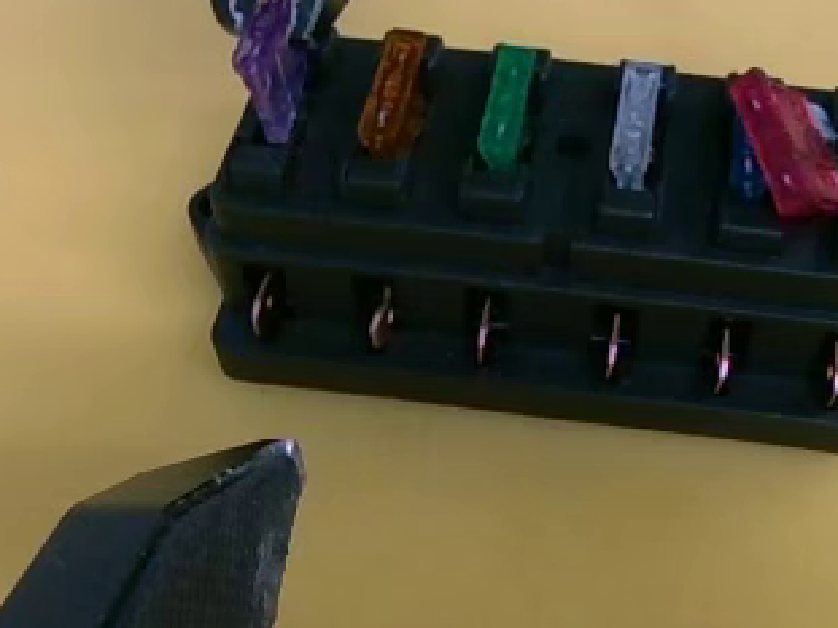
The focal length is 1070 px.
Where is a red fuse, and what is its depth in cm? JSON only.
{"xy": [809, 187], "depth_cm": 13.5}
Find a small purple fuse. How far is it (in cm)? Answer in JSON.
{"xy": [270, 66], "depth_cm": 13.2}
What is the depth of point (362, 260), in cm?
14.3
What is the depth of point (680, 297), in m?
0.14
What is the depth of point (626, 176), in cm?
14.0
